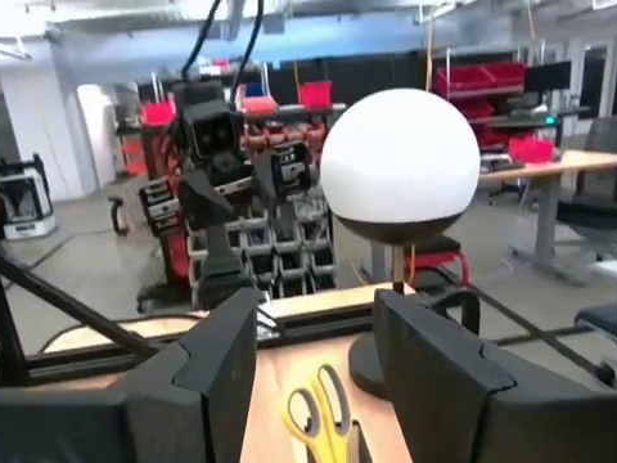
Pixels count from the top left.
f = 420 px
Prompt: Which is further into the scene, the point at x=321, y=436 or the point at x=465, y=134?
(A) the point at x=465, y=134
(B) the point at x=321, y=436
Response: (A) the point at x=465, y=134

Prompt: Which is further into the scene, the point at x=133, y=243 or the point at x=124, y=272?
(A) the point at x=133, y=243
(B) the point at x=124, y=272
Response: (A) the point at x=133, y=243

Prompt: Which is further into the scene, the point at x=251, y=117 or the point at x=552, y=99?
(A) the point at x=552, y=99
(B) the point at x=251, y=117
Response: (A) the point at x=552, y=99

Prompt: How far is the point at x=124, y=272 located from the point at x=321, y=436?
(A) 5.9 feet
(B) 10.6 feet
Response: (B) 10.6 feet

Prompt: what is distance of the point at x=352, y=163 to the camera
(A) 0.8 feet
(B) 0.4 feet
(C) 1.6 feet
Response: (C) 1.6 feet

Prompt: Find the distance between the point at x=251, y=117 and the point at x=465, y=134.
(A) 11.6 feet
(B) 5.7 feet
Response: (B) 5.7 feet

